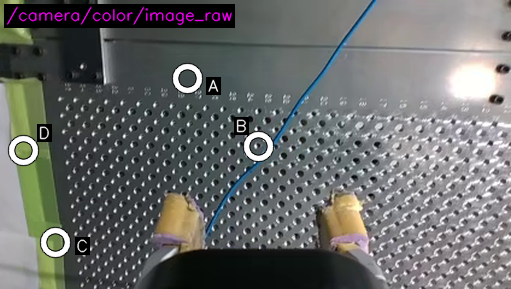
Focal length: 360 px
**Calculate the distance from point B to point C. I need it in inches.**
12.3 inches

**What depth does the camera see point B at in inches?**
16.4 inches

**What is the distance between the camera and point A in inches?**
15.9 inches

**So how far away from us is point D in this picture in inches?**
18.2 inches

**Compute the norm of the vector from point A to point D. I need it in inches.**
9.5 inches

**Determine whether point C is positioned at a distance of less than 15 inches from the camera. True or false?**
False

